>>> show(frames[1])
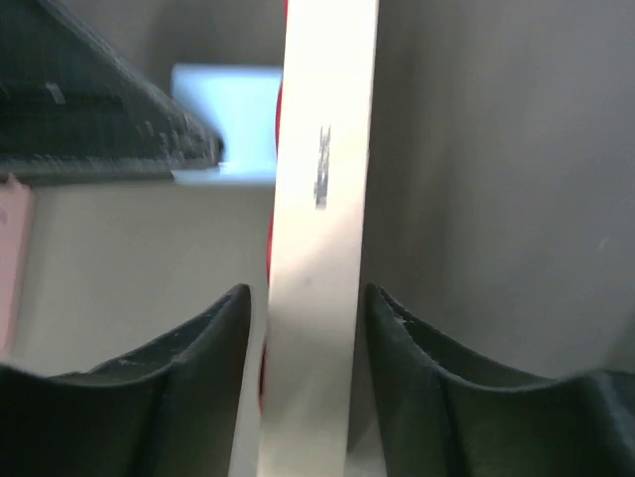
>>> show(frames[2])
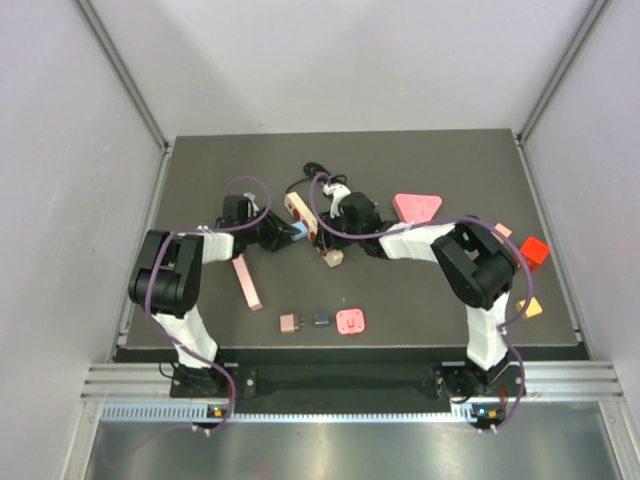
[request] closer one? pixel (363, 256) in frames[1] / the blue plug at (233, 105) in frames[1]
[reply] blue plug at (233, 105) in frames[1]
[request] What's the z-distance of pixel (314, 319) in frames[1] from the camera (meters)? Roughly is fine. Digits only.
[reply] 0.12
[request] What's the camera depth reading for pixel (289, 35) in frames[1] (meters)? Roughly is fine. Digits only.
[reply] 0.12
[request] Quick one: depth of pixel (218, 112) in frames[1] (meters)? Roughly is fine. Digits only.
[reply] 0.14
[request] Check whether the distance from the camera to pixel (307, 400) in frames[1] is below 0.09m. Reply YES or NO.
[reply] NO.
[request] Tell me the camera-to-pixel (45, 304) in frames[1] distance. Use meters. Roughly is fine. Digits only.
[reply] 0.24
